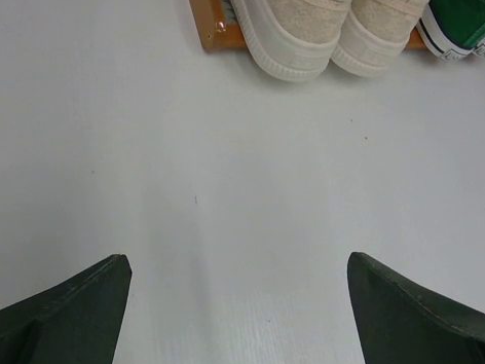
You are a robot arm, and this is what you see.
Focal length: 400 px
**Give the straight-line distance between the rubber sole at pixel (289,58) and the tool tip.**
25.8 cm

**Sideways adjustment for the white sneaker at pixel (292,10)?**
4.3 cm right

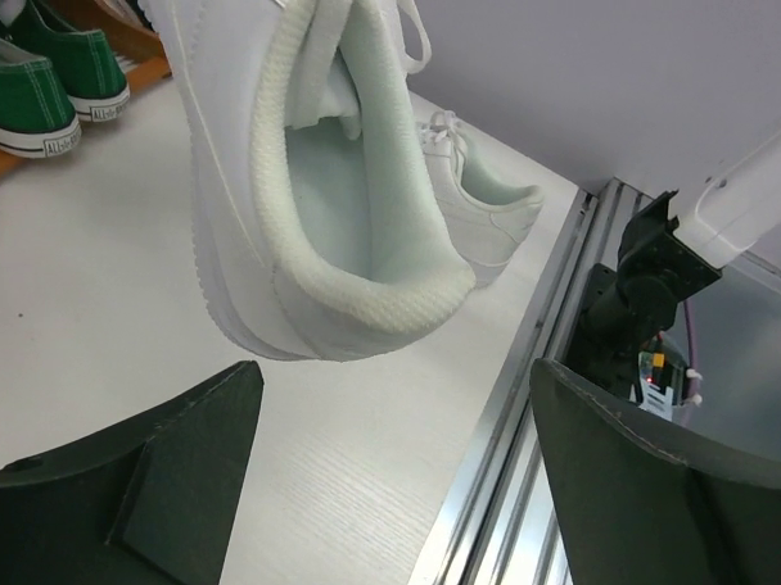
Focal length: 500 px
**Give the straight-line distance between the white sneaker at pixel (374,255) and the tool tip.**
4.0 cm

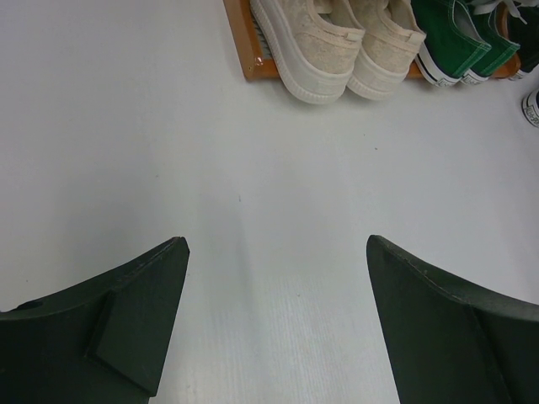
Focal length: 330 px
**Give the straight-line distance between the white sneaker at pixel (315,50) and the tool tip.**
26.0 cm

